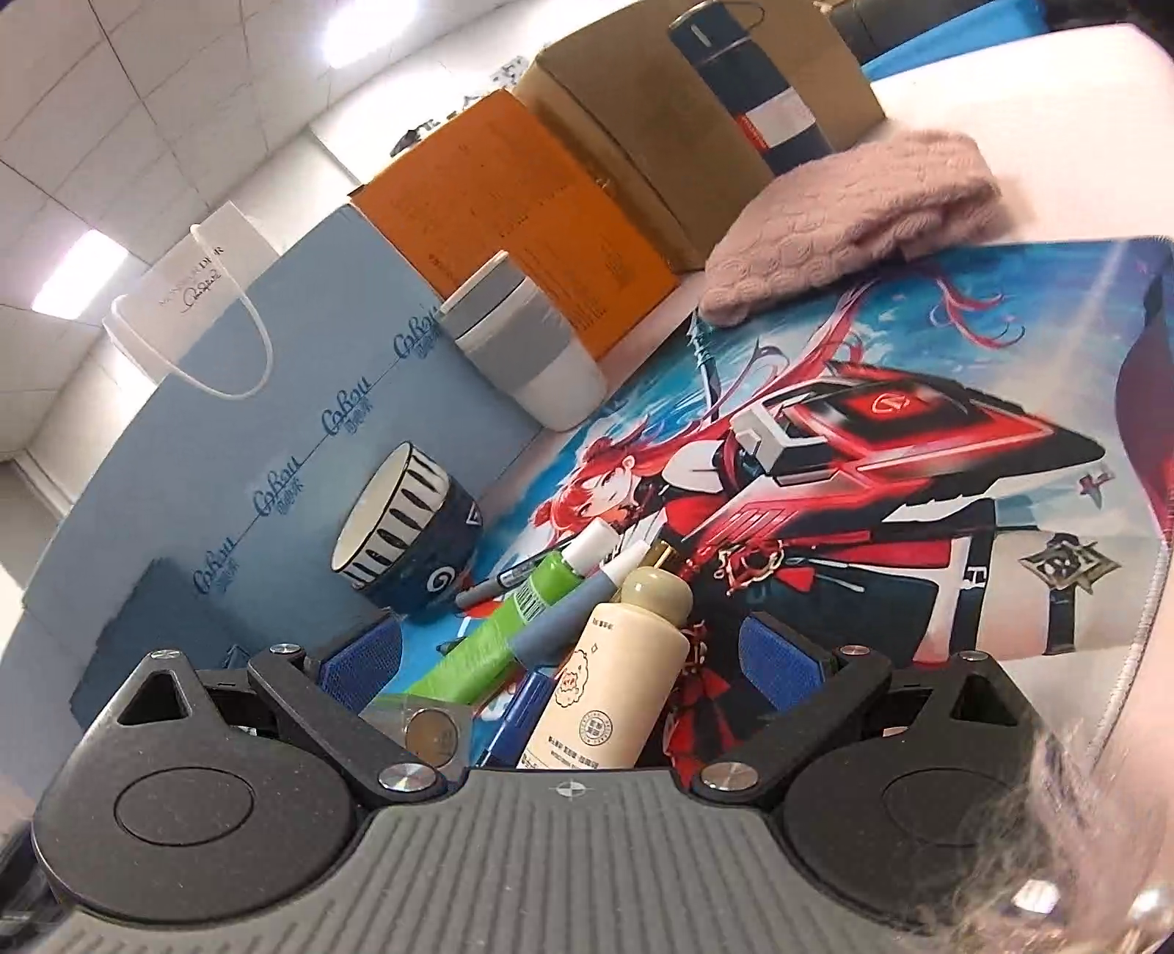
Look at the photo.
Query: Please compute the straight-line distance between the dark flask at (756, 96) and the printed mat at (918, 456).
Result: 36.5 centimetres
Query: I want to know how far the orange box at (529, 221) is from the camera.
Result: 48.3 centimetres
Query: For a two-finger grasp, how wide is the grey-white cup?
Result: 7.8 centimetres
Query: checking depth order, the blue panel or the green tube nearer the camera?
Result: The green tube
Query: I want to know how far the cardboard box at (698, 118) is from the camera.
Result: 44.0 centimetres
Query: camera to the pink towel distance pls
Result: 27.1 centimetres
